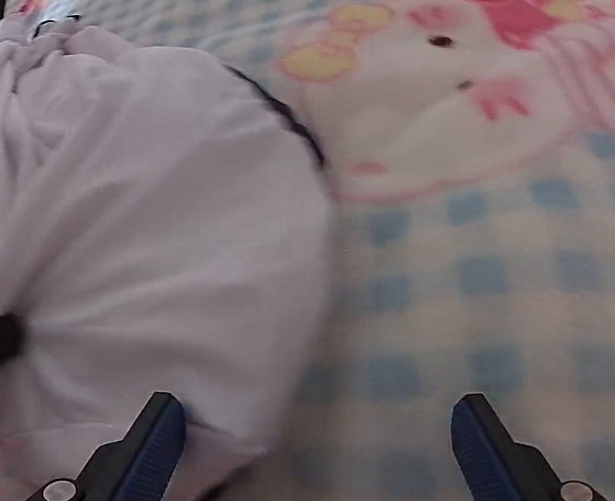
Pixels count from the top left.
- What's the additional depth of point <380, 324> compared with point <247, 393>? Use inches.
- Along the optical axis, point <380, 324> is offset behind point <247, 393> by 0.9 in.
- closest to cam between the checked cartoon-print blanket near <579, 257> and point <109, 185>?
- Looking at the checked cartoon-print blanket near <579, 257> and point <109, 185>, the camera sits closer to the checked cartoon-print blanket near <579, 257>.
- In this image, is point <395, 228> over 10 in away from the camera?
- Nope
- From this vantage point, how far off is point <199, 417>? Use inches.
- From where the picture was taken, point <199, 417> is about 5.3 in away.
- Give me the range from the camera to point <433, 445>. Use inches.
- The distance from the camera to point <433, 445> is 5.3 in.
